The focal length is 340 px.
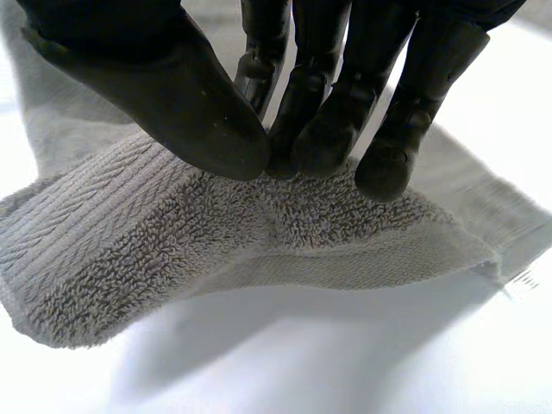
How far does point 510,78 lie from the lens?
44.0 cm

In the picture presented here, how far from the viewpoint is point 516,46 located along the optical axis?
1.597ft

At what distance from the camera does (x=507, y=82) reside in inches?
17.13

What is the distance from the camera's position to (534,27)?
0.51m

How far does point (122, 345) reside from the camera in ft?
0.67

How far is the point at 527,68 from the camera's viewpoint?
45.8cm

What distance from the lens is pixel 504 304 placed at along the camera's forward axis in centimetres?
22.9

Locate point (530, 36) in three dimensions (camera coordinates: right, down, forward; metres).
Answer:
(0.383, -0.250, 0.502)

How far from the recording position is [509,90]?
0.42m
